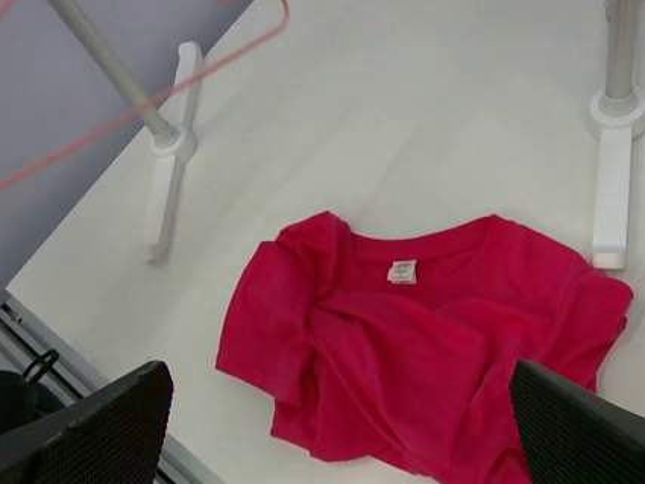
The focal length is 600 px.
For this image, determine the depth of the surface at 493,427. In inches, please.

17.7

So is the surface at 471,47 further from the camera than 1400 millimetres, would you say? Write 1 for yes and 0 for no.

0

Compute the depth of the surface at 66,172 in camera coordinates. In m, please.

0.871

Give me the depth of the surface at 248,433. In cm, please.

57.8

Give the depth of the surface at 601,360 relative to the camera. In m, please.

0.487

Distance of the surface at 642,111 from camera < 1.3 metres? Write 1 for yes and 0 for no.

1

